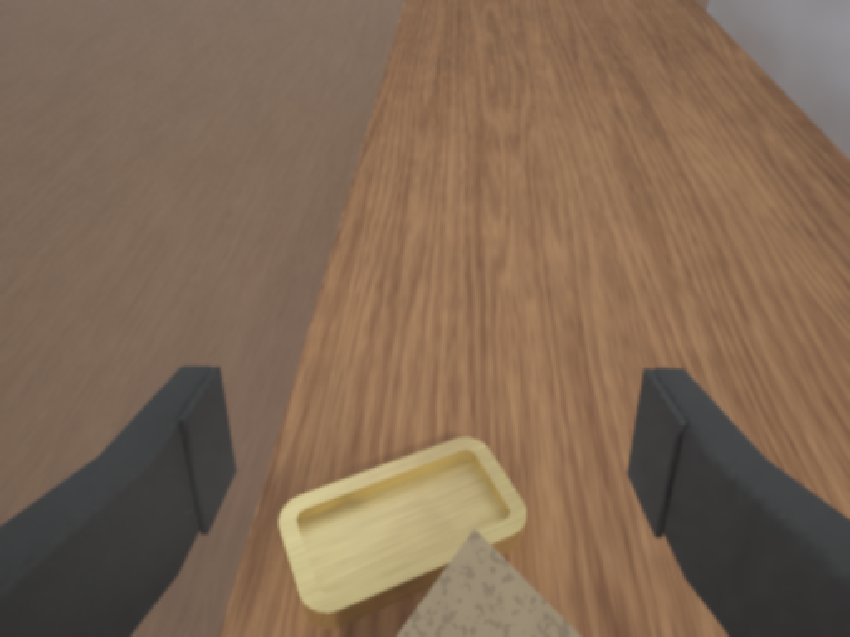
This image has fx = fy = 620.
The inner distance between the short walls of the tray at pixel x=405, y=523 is 11 cm.
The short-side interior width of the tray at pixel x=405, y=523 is 5 cm.
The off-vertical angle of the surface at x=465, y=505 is 90 deg.
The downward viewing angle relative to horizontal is 42 deg.
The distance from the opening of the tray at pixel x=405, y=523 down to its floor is 1 cm.
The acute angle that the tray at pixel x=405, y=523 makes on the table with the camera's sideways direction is 24 deg.
